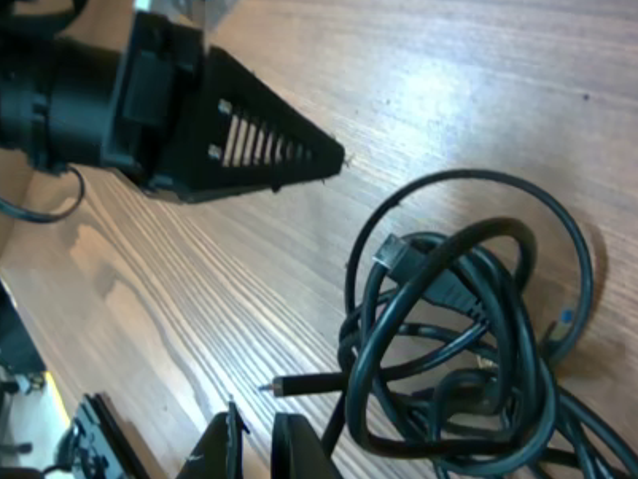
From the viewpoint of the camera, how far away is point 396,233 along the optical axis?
38.3cm

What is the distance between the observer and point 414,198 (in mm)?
380

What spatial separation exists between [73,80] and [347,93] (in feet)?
0.865

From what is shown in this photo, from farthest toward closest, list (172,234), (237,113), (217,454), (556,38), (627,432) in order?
1. (172,234)
2. (556,38)
3. (627,432)
4. (237,113)
5. (217,454)

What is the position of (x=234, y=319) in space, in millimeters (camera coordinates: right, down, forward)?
(-77, 72, 460)

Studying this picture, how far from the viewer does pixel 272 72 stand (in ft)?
1.620

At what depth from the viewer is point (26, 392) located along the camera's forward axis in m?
2.213

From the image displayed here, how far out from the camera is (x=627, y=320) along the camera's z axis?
0.956 feet

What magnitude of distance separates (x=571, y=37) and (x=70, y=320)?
60.3cm

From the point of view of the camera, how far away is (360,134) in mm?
419

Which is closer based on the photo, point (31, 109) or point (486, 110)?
point (31, 109)

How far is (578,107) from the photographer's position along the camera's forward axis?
32.8cm

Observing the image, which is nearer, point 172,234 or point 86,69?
point 86,69

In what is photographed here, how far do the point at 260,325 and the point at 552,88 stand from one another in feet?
0.910

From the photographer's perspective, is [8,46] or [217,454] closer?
[217,454]

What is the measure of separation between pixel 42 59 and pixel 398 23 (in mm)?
291

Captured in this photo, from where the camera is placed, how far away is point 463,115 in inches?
14.59

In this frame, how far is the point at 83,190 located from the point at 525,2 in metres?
0.559

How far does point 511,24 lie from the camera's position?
0.363 metres

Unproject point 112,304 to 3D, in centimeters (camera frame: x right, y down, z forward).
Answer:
(-24.3, 7.7, 58.2)

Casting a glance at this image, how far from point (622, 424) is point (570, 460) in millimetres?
33

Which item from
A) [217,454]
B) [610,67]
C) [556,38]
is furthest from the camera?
[556,38]

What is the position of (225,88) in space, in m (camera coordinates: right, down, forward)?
(-0.042, -0.068, 0.229)
